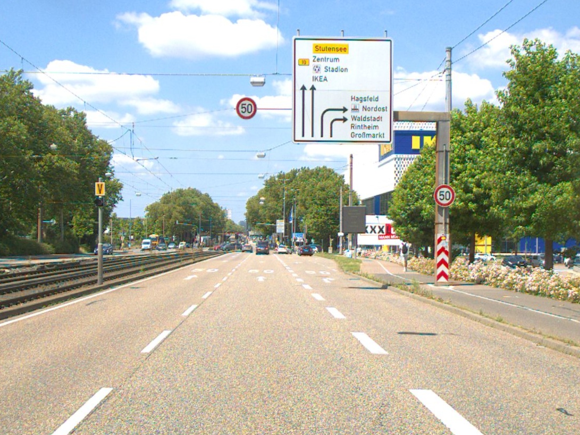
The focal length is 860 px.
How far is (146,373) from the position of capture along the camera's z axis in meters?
10.3

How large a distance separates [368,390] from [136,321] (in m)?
8.45

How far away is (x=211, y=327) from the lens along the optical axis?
625 inches

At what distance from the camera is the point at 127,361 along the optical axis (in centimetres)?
1121

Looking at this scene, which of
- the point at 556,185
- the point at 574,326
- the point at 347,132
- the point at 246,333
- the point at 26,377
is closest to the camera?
the point at 26,377

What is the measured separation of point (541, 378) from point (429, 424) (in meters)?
3.47

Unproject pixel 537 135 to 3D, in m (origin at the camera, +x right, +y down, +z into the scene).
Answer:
(8.09, -2.56, 28.18)

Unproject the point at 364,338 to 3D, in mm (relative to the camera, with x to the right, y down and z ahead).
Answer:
(1255, 1943, 14414)

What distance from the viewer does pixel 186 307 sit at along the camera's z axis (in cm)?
2069

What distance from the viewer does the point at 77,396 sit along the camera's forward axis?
8.66 meters

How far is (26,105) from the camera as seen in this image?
3086 inches

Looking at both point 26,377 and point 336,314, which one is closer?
point 26,377

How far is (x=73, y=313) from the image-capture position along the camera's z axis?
18.4 metres

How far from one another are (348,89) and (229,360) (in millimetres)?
19645

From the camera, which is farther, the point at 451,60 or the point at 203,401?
the point at 451,60

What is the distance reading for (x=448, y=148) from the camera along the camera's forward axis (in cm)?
3880

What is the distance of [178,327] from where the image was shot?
618 inches

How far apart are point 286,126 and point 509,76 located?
755cm

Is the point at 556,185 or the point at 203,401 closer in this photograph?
the point at 203,401

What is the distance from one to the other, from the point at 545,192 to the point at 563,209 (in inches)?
30.6

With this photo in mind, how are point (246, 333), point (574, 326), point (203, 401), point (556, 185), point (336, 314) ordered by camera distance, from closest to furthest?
point (203, 401) < point (246, 333) < point (574, 326) < point (336, 314) < point (556, 185)

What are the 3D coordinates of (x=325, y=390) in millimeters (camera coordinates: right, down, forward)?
(388, 1793, 9330)

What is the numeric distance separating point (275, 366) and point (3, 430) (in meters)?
4.40
